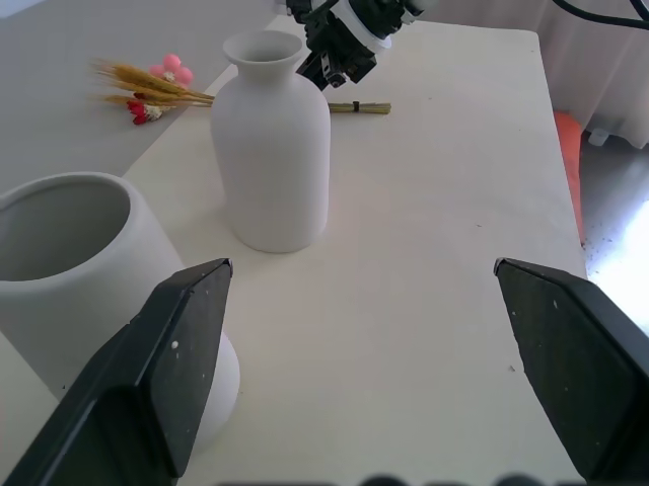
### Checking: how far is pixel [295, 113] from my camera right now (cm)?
23.8

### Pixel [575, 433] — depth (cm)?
7.0

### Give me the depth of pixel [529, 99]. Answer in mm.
478

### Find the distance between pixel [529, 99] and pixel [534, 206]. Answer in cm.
20.5

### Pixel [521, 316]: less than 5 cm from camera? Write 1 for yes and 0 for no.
0

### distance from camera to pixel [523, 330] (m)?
0.089

